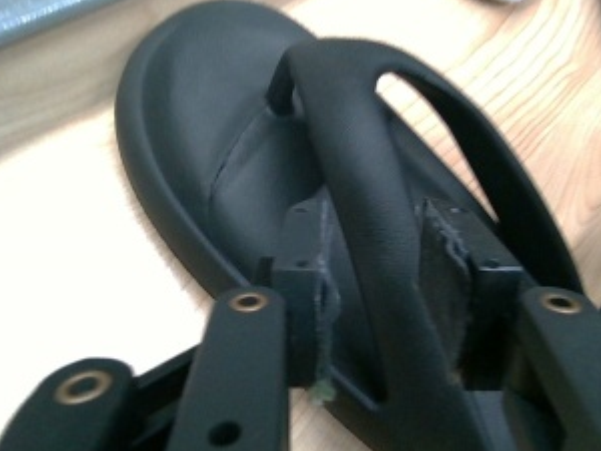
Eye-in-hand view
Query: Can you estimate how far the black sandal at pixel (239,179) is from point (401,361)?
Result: ~86mm
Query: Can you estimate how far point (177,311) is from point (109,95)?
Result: ~94mm
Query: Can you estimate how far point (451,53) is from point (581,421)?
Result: ~248mm
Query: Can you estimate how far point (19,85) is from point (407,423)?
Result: ~184mm
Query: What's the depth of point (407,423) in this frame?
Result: ~112mm
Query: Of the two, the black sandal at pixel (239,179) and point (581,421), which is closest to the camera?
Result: point (581,421)
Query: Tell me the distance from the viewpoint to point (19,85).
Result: ~175mm
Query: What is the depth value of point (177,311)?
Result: ~160mm
